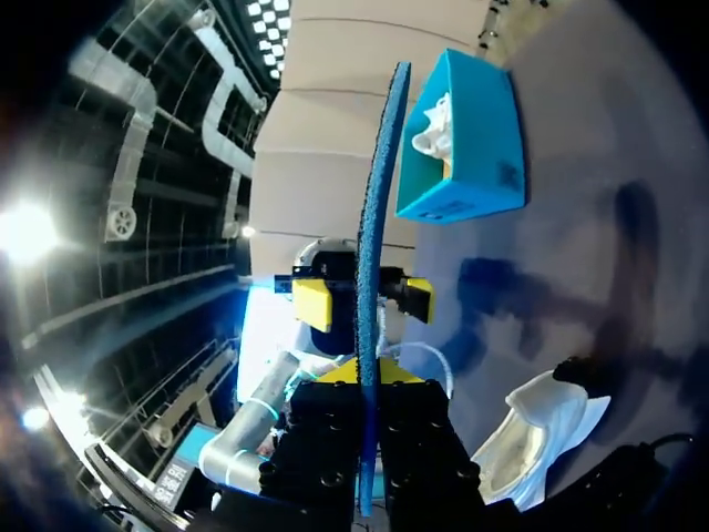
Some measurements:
<question>Is the point at column 536, row 386 set back farther from the camera than the point at column 469, row 298?</question>
<answer>nope</answer>
<question>How far back from the lens is the point at column 304, row 154 in meters?</question>
<answer>1.58 meters</answer>
<question>Estimate depth: the point at column 315, row 119. Use meters.</question>
<answer>1.59 meters</answer>
<question>I want the one farther from the camera, the point at column 188, row 178 or the point at column 194, row 228.</question>
<answer>the point at column 194, row 228</answer>
